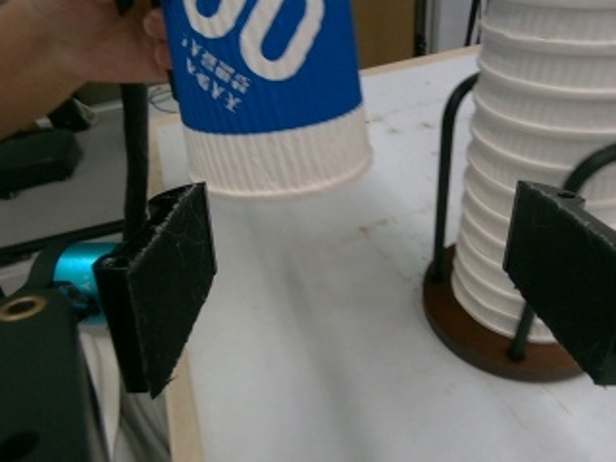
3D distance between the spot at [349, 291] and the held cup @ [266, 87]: 168 millimeters
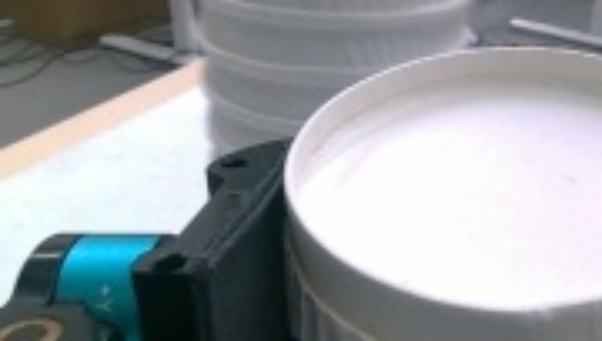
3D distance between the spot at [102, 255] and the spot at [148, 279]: 16 millimeters
